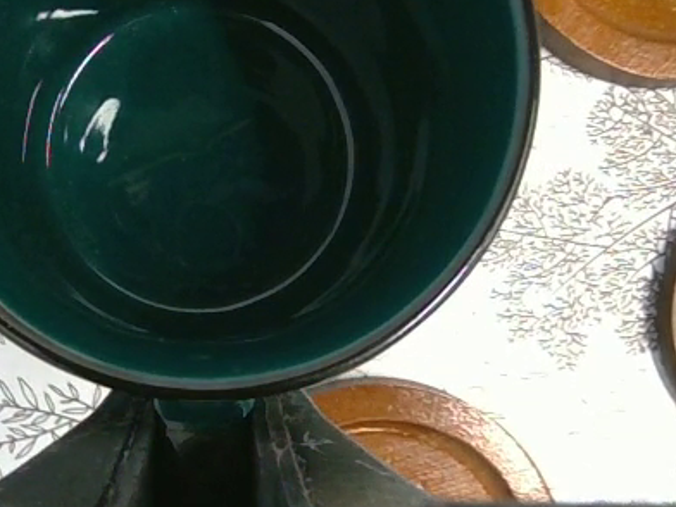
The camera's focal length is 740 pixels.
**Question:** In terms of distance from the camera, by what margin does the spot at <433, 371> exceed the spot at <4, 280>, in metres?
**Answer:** approx. 0.132 m

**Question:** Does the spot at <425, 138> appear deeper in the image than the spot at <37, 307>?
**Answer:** yes

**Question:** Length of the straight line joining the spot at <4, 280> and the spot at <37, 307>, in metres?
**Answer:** approx. 0.006 m

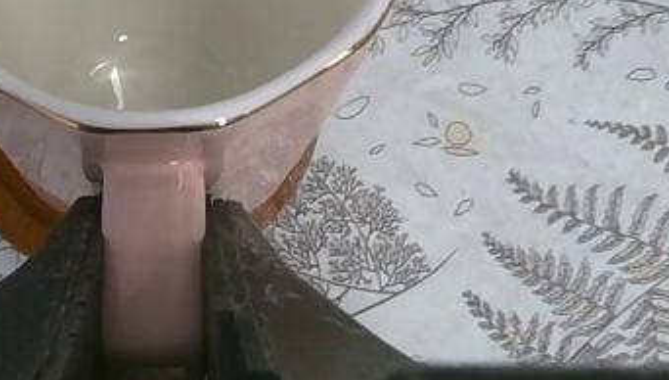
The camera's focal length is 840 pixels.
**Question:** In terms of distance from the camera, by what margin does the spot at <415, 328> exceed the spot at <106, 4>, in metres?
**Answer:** approx. 0.091 m

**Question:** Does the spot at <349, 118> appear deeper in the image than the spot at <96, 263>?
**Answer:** yes

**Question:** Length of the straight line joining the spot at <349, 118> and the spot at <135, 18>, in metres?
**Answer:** approx. 0.096 m

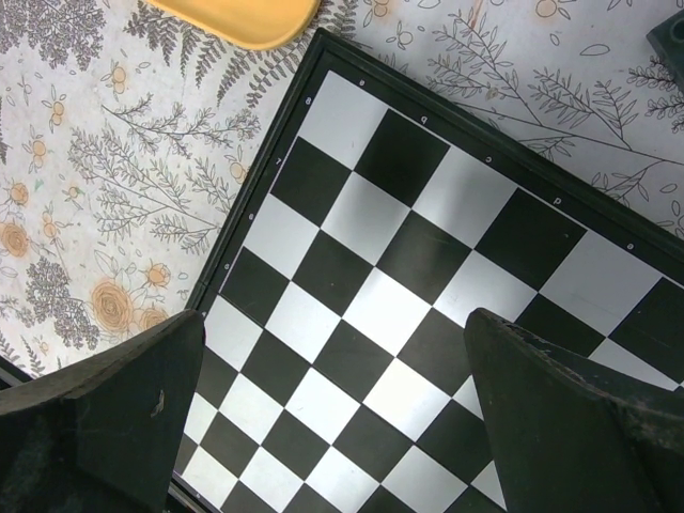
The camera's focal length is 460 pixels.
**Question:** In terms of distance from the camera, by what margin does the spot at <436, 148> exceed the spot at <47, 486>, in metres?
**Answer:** approx. 0.152 m

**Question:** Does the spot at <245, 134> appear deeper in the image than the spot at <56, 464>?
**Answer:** yes

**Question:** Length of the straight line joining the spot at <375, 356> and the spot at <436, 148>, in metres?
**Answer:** approx. 0.113 m

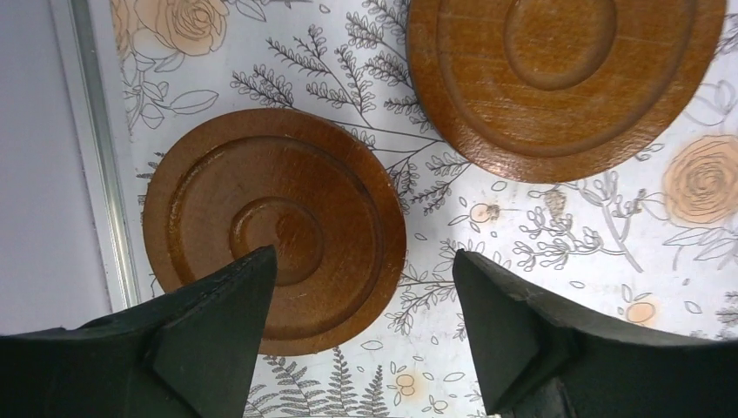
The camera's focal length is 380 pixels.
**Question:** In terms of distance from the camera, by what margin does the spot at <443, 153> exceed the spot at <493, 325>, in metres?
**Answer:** approx. 0.049 m

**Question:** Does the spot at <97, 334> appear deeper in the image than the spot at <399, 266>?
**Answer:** no

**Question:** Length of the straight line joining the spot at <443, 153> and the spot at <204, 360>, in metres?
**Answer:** approx. 0.113 m

